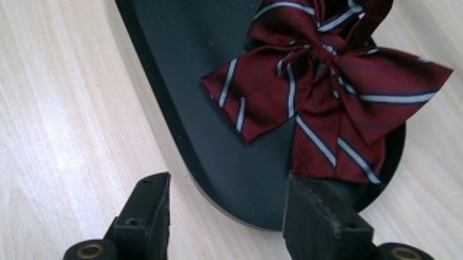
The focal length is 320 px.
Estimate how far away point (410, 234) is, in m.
0.22
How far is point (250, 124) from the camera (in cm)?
23.6
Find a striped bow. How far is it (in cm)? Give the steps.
Location: (324, 80)
Edge pixels: (252, 27), (401, 124)
Size in pixels = sqrt((401 - 252)^2 + (124 - 27)^2) = 178 px
Physical size ≈ 12.5 cm
Depth = focal length * physical size / size in pixels = 320 * 12.5 / 178 = 22.5 cm
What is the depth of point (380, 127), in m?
0.20
